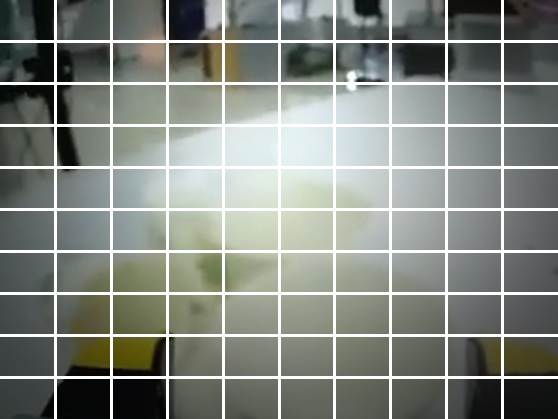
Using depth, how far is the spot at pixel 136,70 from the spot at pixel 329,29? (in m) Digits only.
2.74

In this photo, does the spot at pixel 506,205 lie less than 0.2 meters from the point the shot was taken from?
No.

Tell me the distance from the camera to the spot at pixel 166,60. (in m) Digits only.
5.13

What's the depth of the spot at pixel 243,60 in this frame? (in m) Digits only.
4.82

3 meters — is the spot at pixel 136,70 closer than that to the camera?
No.

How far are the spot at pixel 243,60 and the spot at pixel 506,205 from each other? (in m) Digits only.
4.91

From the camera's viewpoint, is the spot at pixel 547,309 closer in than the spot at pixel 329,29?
Yes.

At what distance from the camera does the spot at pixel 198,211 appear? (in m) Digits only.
0.20

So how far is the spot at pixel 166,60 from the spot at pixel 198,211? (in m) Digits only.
5.56

